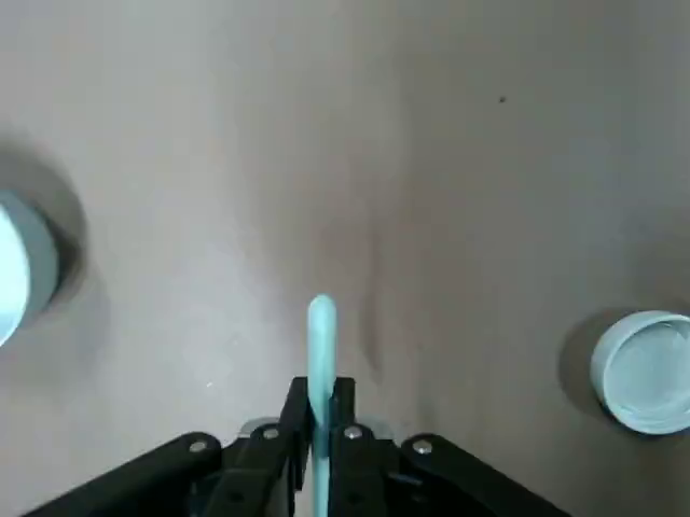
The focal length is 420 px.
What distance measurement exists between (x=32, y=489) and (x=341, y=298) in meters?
0.268

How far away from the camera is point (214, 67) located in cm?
25.9

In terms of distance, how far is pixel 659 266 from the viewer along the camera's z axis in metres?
0.282

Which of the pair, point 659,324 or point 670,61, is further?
point 659,324

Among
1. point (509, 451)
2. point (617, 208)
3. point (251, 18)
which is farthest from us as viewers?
point (509, 451)

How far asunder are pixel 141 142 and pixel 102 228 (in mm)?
63

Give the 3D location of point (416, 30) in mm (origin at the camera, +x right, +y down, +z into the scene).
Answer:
(43, -145, 257)

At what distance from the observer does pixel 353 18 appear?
255 mm

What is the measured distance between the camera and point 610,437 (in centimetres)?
30.2

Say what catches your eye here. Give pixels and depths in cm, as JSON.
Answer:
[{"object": "green IKEA spoon", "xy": [319, 343], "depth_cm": 14.2}]

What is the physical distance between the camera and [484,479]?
90mm

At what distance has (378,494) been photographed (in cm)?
7.8

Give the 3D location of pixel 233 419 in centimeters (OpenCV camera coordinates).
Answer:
(-8.1, 11.1, 29.7)

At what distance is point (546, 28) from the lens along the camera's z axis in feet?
0.844

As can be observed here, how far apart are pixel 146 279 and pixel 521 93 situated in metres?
0.273

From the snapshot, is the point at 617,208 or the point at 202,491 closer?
the point at 202,491

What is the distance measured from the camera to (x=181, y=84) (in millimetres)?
261

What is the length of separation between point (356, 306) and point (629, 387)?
7.85 inches
